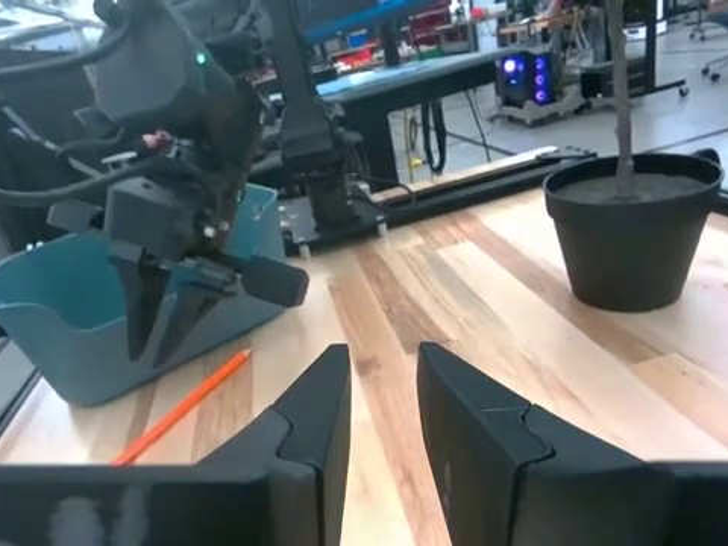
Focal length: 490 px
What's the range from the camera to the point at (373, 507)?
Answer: 283 mm
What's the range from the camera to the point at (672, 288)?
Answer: 393 mm
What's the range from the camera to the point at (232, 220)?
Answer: 356 mm
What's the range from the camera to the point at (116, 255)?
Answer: 328 mm
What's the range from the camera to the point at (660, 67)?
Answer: 5116 mm
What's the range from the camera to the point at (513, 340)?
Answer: 400 mm
